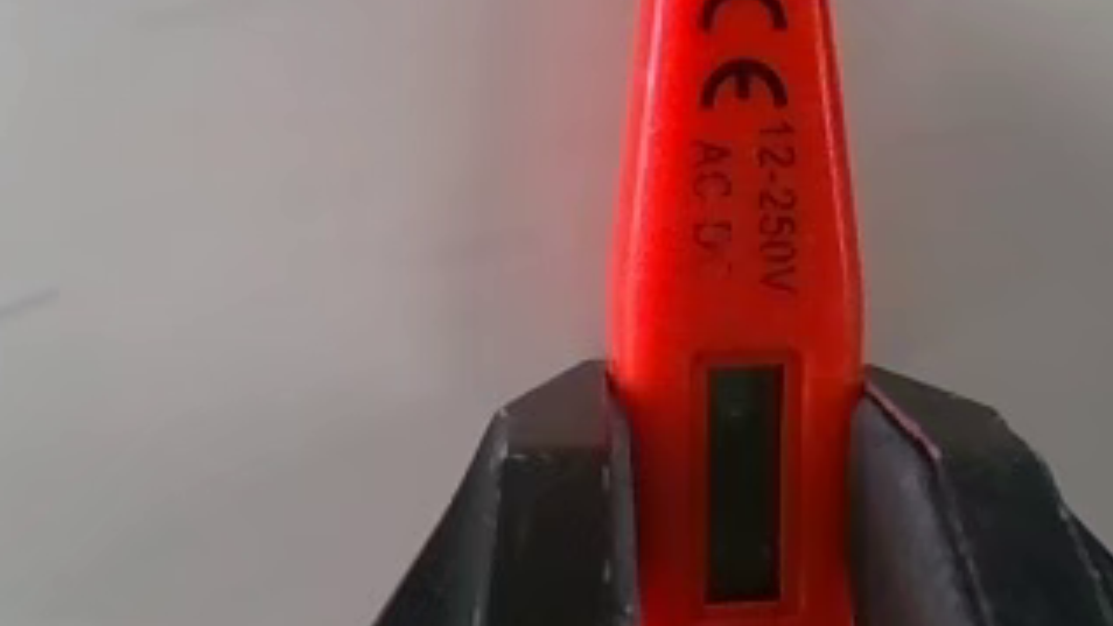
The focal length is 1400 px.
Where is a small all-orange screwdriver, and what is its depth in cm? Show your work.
Location: (733, 197)
Edge pixels: (610, 288), (859, 288)
Size in the image = 859 - 610 = 249 px
Physical size ≈ 1.6 cm
Depth = focal length · physical size / size in the image = 1400 · 1.6 / 249 = 9.0 cm
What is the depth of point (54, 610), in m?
0.103
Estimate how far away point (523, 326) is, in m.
0.103
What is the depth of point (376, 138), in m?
0.098
